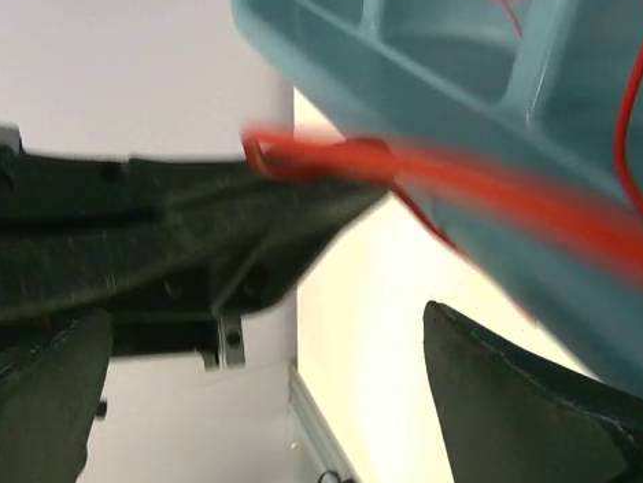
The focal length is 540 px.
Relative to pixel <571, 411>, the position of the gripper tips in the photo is higher.
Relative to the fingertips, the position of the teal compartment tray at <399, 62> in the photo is higher.
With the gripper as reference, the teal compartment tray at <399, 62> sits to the right.
